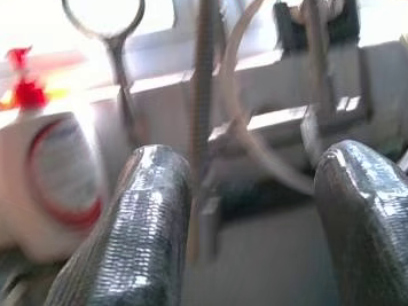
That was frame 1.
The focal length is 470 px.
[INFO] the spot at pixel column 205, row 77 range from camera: 0.273m
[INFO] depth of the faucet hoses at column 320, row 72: 0.436m
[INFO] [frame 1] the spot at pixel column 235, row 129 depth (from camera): 0.421m
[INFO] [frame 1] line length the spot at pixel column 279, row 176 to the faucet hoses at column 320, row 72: 0.111m
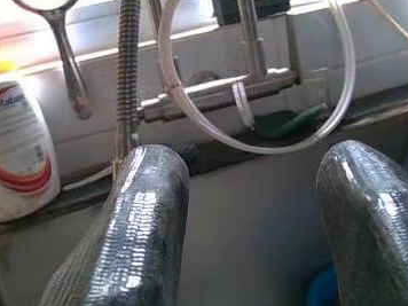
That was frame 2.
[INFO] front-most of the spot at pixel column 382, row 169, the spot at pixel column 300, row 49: the spot at pixel column 382, row 169
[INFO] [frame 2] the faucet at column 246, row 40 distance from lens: 0.477m
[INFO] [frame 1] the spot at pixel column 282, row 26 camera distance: 0.467m
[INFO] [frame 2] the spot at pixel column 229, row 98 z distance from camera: 0.472m
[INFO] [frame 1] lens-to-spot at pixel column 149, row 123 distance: 0.458m
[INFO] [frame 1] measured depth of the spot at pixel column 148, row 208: 0.072m
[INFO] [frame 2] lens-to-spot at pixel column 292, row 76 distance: 0.492m
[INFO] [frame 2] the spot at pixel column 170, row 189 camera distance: 0.081m
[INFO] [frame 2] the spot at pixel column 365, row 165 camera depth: 0.084m
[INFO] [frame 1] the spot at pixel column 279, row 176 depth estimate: 0.417m
